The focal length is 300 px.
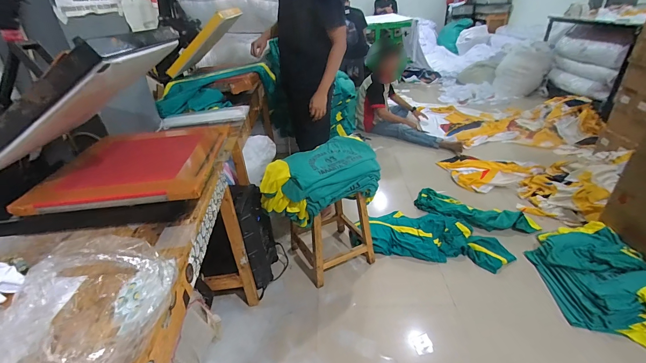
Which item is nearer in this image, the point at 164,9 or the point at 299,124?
the point at 164,9

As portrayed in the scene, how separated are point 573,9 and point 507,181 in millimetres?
1348

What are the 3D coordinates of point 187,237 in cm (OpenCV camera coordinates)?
(-29.6, 12.3, 66.4)

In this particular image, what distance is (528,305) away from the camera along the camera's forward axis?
4.229ft

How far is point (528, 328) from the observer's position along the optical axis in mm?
1243

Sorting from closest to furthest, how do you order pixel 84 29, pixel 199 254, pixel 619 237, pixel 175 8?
1. pixel 199 254
2. pixel 84 29
3. pixel 619 237
4. pixel 175 8

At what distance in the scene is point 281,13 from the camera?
4.866 ft

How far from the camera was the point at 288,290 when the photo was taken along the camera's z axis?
140.7 centimetres

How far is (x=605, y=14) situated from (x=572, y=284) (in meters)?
1.566

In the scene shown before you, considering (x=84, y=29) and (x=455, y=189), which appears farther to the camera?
(x=455, y=189)

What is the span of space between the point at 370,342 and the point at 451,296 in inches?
17.65

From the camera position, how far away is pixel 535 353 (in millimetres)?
1196

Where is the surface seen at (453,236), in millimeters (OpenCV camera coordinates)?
(671, 280, 1562)

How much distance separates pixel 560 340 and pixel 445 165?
4.175 ft

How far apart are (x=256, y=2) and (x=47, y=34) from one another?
146.3 cm

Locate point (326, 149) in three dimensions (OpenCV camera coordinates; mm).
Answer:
(15, -143, 1342)

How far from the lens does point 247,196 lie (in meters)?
1.309

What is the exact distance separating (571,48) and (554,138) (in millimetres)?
664

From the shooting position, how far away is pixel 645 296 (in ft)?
3.636

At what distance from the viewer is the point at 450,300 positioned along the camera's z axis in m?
1.338

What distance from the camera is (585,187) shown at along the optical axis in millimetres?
1554

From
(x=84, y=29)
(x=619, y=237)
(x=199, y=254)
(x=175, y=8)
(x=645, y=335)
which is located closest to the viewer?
(x=199, y=254)

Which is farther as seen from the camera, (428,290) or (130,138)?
(428,290)
